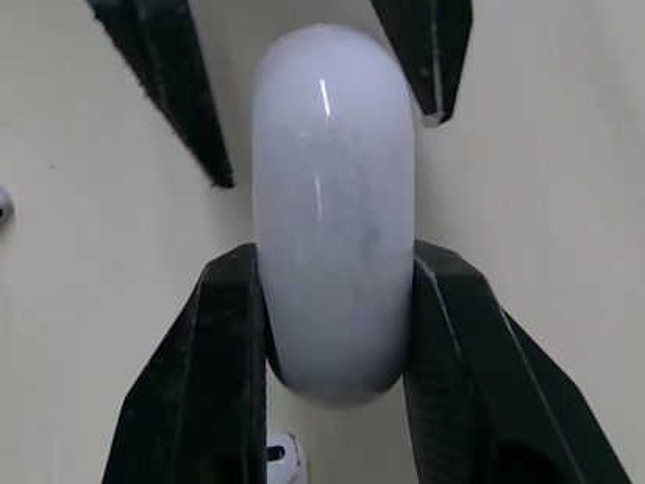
Input: What depth does the camera see the case @ column 334, row 211 at? Round it.
Output: roughly 7 cm
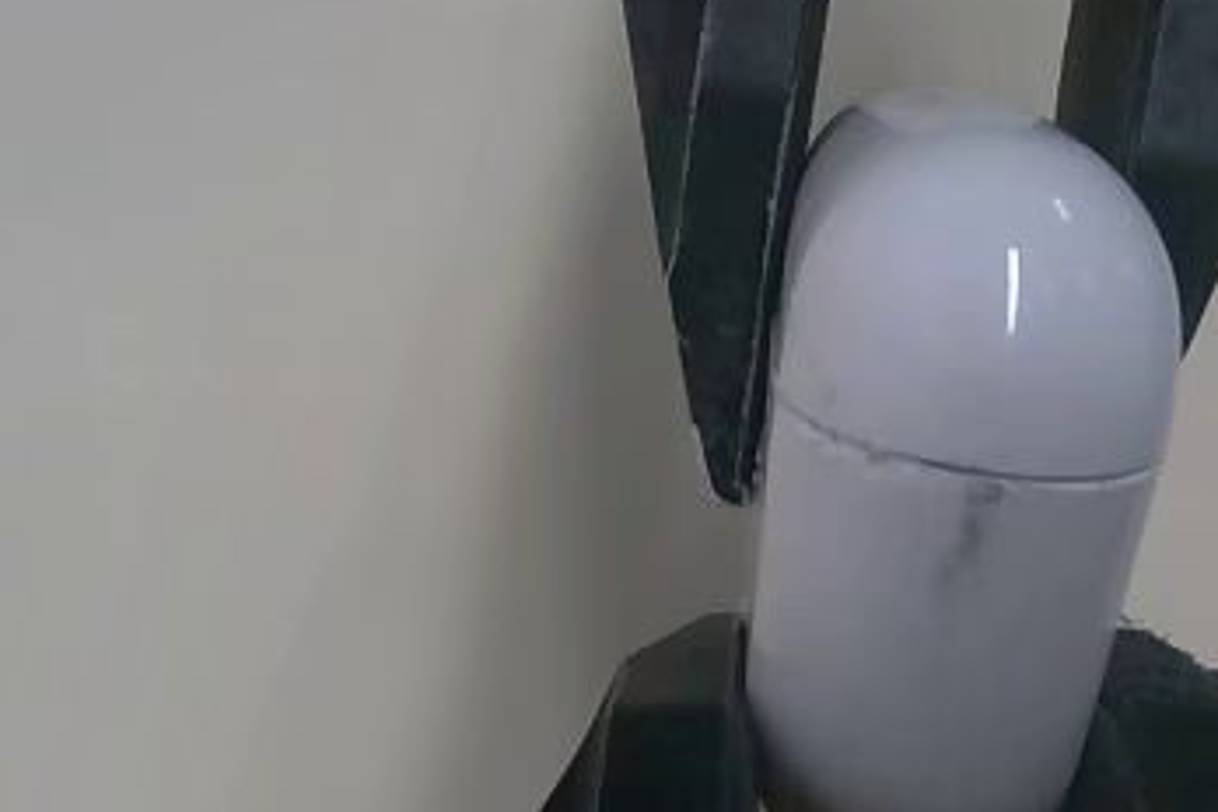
Input: What depth does the camera see the closed lid @ column 974, row 278 at? Round it.
Output: roughly 7 cm
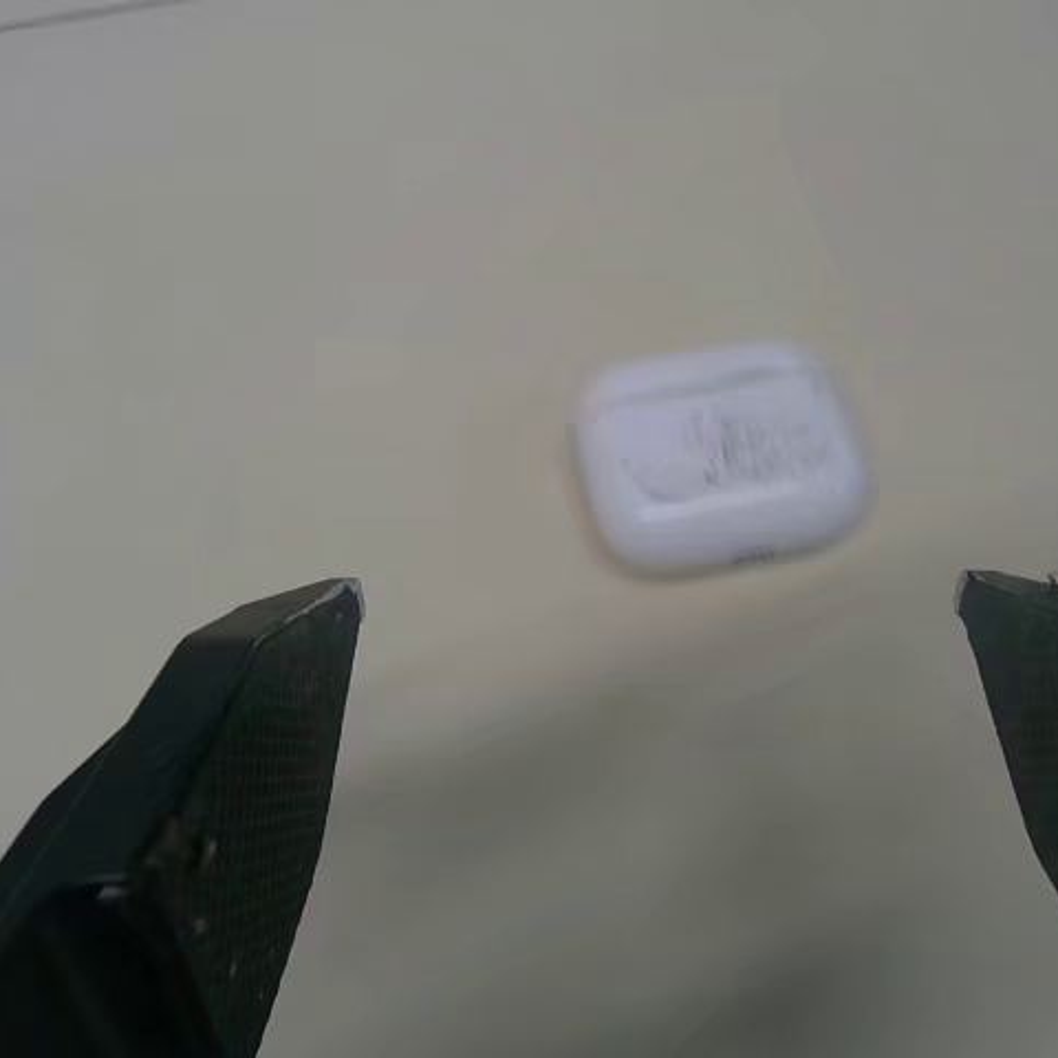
Input: What depth does the camera see the case @ column 724, row 457 at? Round it.
Output: roughly 16 cm
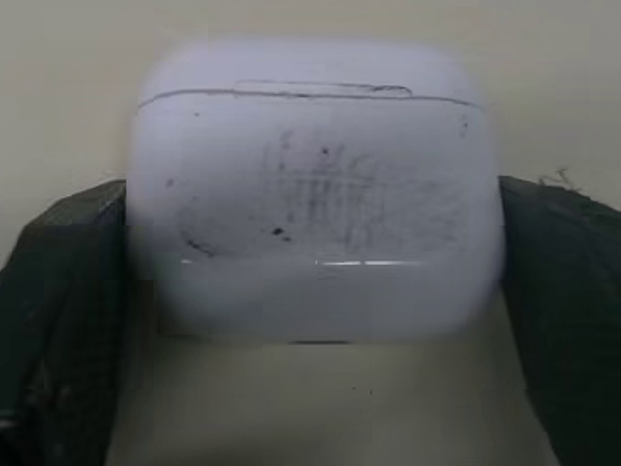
Input: What depth does the camera see the white earbud case @ column 311, row 185 at? Round it.
Output: roughly 9 cm
